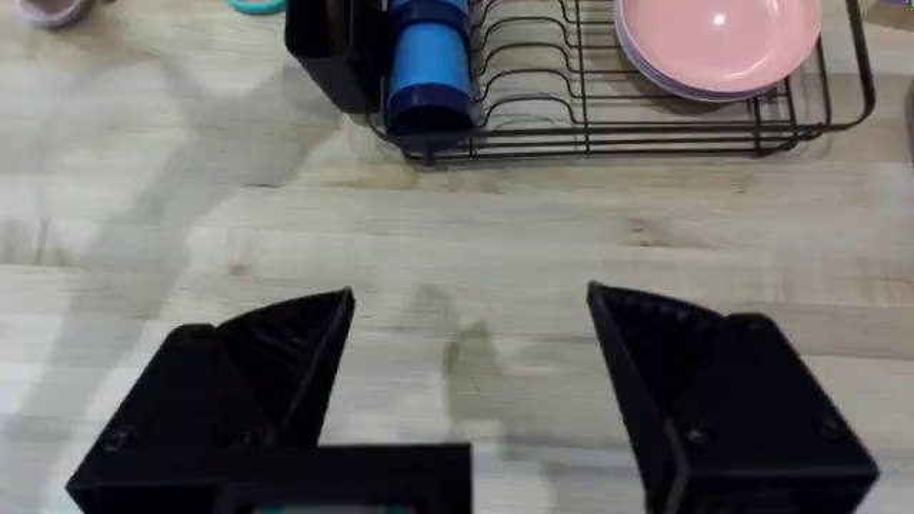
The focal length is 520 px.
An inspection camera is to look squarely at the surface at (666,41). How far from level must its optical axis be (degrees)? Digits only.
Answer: 81
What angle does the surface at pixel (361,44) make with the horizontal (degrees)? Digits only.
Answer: 86
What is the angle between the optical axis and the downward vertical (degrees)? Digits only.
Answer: 13
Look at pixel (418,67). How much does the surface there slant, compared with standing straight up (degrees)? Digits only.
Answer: 78
